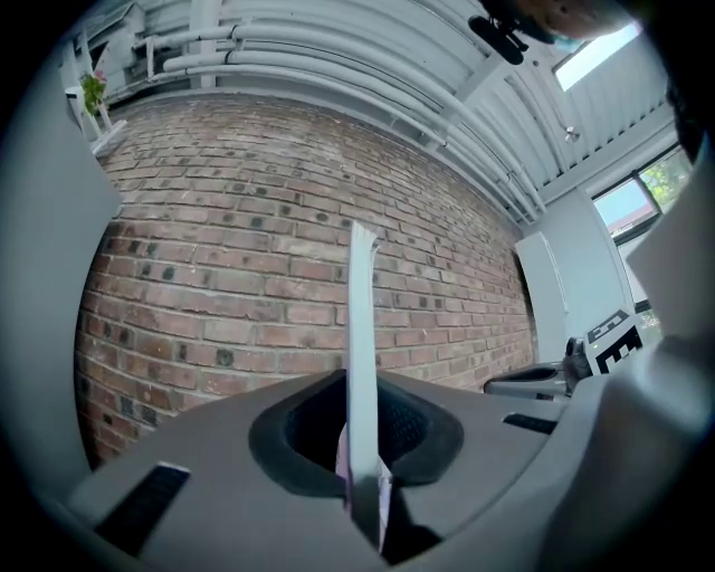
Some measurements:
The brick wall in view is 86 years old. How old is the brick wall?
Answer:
The brick wall is 86 years old.
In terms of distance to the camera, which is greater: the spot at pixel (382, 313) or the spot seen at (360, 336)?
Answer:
spot at pixel (382, 313)
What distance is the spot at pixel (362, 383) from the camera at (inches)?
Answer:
3.5
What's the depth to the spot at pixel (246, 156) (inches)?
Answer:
17.6
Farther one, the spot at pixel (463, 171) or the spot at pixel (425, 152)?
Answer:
spot at pixel (463, 171)
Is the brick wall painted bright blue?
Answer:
No, the bricks are a reddish-brown colour.
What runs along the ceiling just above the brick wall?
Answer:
White pipes
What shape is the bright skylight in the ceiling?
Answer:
A long rectangle
